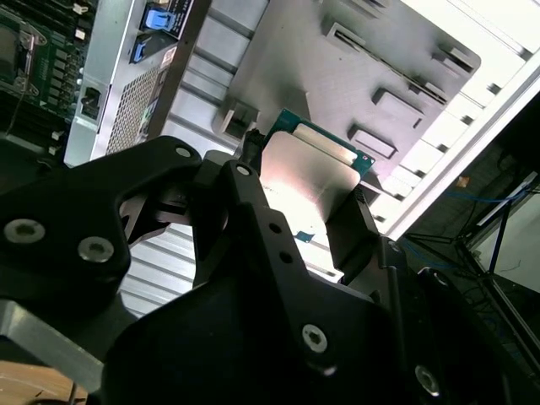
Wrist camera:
Query: Where along the depth axis is the surface at (101, 216), counting from the camera? Answer in a sentence.
Result: From the lens, the surface at (101, 216) is about 3.0 inches away.
Query: Which sits further from the lens, the surface at (496, 77) or the surface at (20, 13)? Answer in a sentence.
Result: In this photo, of the surface at (20, 13) and the surface at (496, 77), the more distant one is the surface at (496, 77).
Query: Is the surface at (317, 326) less than 2 inches out from the lens? Write 1 for yes and 0 for no.
Result: 0
Query: What's the distance between the surface at (101, 216) and the surface at (371, 19)? Answer in a sentence.
Result: The vector from the surface at (101, 216) to the surface at (371, 19) has a length of 13.0 inches.
Query: What's the distance to the surface at (200, 56) from the camera position? Answer in a sentence.
Result: The depth at the surface at (200, 56) is 13.5 inches.
Query: In this image, which is closer: the surface at (371, 19) or the surface at (278, 285)? Answer in a sentence.
Result: Checking the surface at (371, 19) against the surface at (278, 285), the one with less depth is the surface at (278, 285).
Query: Let me check the distance from the surface at (200, 56) to the surface at (278, 285). Answer in a sentence.
Result: The surface at (278, 285) lies at a distance from the surface at (200, 56) of about 12.8 inches.
